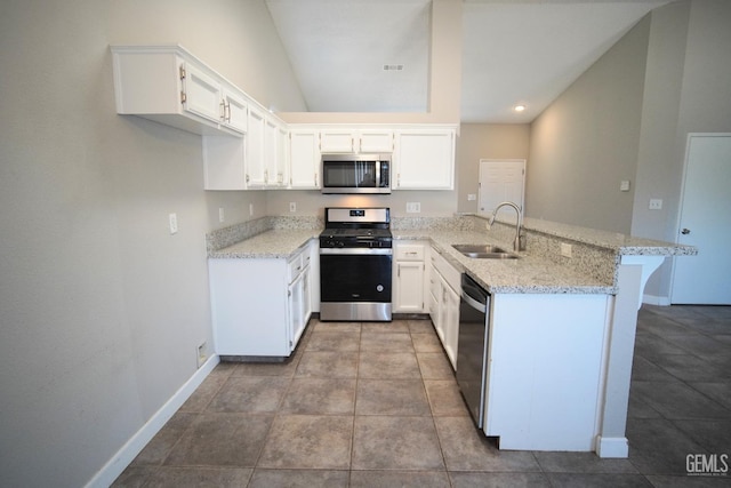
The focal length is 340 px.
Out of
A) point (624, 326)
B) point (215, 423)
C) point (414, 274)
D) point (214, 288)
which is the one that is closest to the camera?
point (624, 326)

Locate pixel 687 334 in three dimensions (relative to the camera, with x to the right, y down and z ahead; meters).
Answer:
(3.05, 0.86, 3.22)

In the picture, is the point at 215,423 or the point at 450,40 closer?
the point at 215,423

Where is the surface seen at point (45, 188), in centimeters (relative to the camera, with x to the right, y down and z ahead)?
(-116, -20, 123)

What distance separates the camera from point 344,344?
117 inches

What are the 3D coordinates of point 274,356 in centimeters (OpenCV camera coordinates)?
(-70, 87, 263)

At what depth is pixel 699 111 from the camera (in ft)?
12.3

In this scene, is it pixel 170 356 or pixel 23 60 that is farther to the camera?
pixel 170 356

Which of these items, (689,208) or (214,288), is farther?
(689,208)

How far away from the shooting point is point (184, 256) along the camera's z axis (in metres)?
2.16

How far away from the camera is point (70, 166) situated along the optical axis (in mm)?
1329

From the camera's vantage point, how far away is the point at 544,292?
1639 mm

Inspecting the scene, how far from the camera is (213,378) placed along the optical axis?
2.43 metres

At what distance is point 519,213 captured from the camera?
2449 mm

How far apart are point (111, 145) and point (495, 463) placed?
2354mm

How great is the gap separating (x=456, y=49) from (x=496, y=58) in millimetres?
1616

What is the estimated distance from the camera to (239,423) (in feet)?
6.42

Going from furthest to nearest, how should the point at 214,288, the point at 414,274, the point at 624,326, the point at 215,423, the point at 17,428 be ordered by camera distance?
the point at 414,274
the point at 214,288
the point at 215,423
the point at 624,326
the point at 17,428

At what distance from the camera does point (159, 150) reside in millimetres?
1885

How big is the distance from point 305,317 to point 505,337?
1983 millimetres

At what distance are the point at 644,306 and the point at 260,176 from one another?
452 centimetres

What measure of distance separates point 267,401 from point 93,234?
4.53 ft

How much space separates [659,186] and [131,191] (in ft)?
16.7
